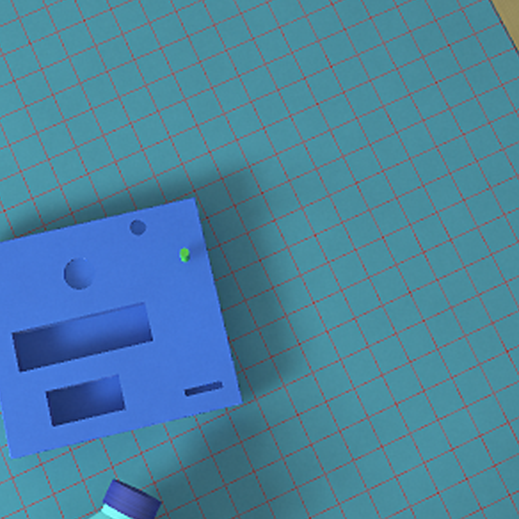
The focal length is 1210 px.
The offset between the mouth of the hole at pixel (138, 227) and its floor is 0.4 cm.
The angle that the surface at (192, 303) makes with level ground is 0 degrees.
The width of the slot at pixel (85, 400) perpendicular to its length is 2.0 cm.
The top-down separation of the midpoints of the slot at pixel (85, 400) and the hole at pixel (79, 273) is 7.3 cm.
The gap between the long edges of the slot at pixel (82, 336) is 2.3 cm.
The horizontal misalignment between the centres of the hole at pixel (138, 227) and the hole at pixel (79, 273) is 4.4 cm.
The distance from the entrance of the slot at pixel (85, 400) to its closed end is 1.6 cm.
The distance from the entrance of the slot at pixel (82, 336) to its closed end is 1.6 cm.
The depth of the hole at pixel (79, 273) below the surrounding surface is 0.4 cm.
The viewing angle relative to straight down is 8 degrees.
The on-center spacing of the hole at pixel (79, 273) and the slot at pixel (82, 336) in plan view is 3.7 cm.
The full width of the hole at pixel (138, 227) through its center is 1.0 cm.
